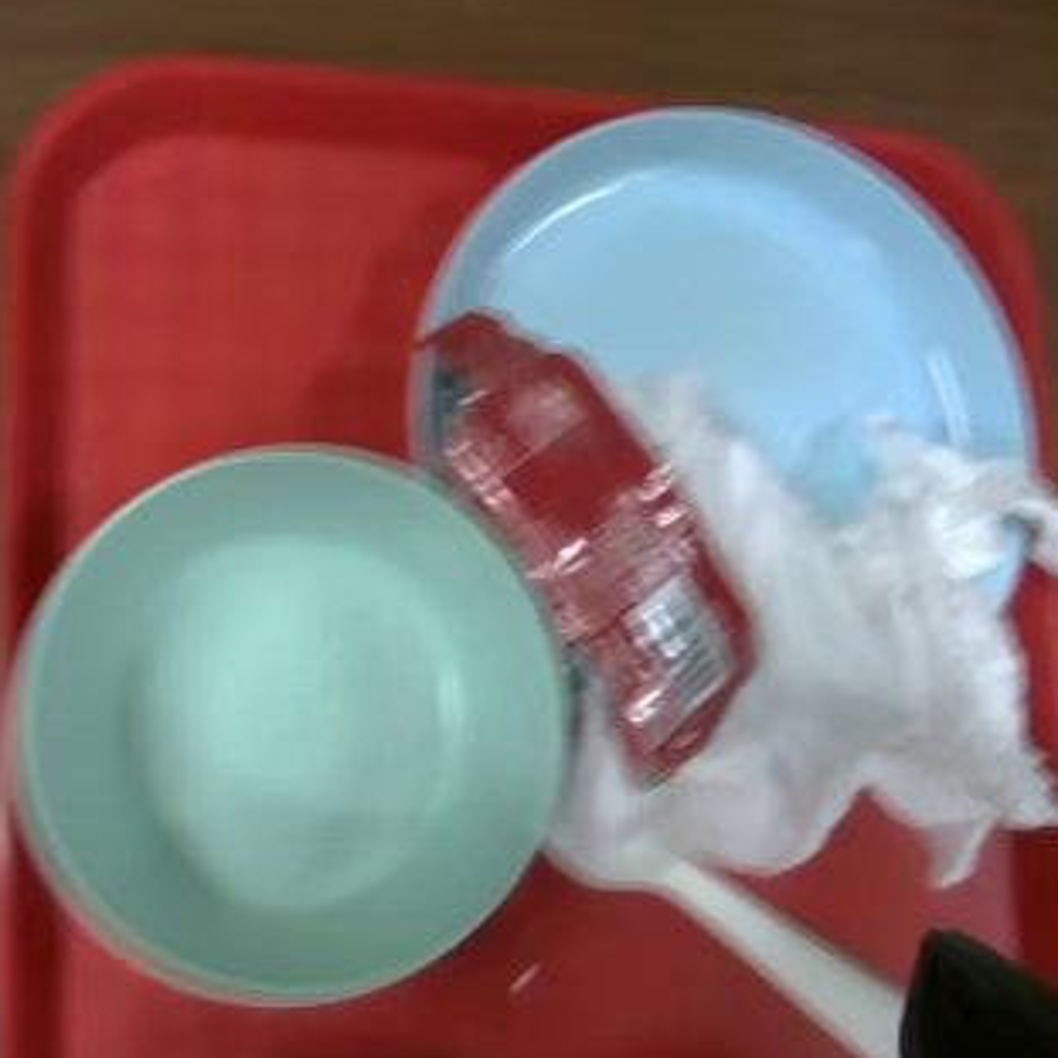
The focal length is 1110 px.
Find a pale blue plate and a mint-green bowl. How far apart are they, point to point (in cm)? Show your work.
Pale blue plate: pixel (705, 250), depth ≈ 32.6 cm
Mint-green bowl: pixel (290, 678), depth ≈ 28.4 cm
Offset in the image plane ≈ 17.0 cm
Depth offset = 32.6 − 28.4 = 4.2 cm
Total distance = √(offset in the image plane² + depth offset²) = √(17.0² + 4.2²) = 17.5 cm
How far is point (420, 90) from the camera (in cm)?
30.1
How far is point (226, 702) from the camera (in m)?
0.28
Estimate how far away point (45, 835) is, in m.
0.23
